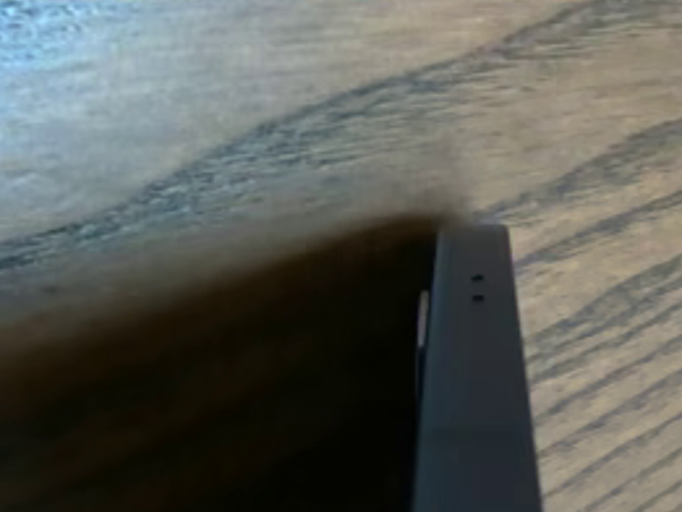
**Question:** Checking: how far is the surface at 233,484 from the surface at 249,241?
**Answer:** 1in.

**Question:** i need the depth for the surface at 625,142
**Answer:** 4in.

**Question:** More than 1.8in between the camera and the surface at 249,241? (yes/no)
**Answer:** Yes.

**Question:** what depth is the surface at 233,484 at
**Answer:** 4in.

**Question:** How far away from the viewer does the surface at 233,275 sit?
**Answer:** 3in.

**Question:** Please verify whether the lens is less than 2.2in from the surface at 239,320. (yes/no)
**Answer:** No.

